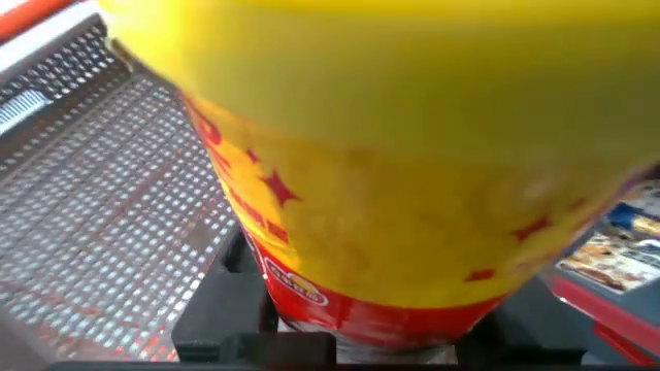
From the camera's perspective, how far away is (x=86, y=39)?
1.337ft

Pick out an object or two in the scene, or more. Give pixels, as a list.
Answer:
- canister [391,175]
